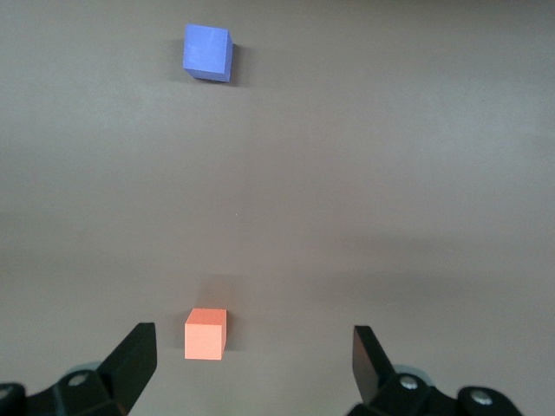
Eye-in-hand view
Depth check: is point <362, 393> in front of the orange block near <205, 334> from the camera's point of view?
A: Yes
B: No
A: Yes
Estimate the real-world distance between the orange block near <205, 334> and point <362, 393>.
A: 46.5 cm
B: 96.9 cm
A: 46.5 cm
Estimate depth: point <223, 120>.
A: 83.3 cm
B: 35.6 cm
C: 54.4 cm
C: 54.4 cm
